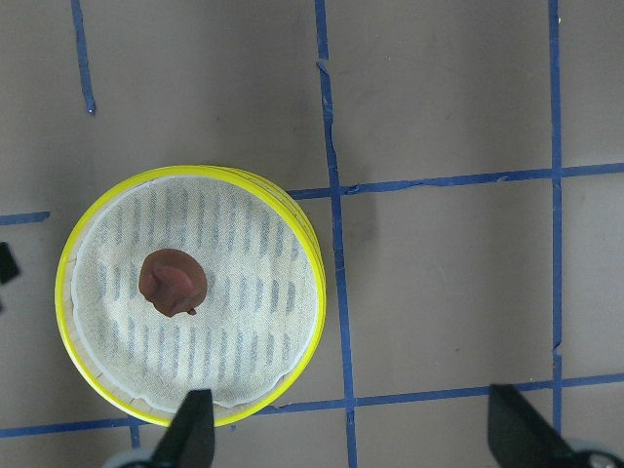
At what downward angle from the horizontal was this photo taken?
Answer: 82°
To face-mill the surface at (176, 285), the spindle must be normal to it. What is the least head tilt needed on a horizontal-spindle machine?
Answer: 77°
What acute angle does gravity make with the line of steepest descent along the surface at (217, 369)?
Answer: 81°
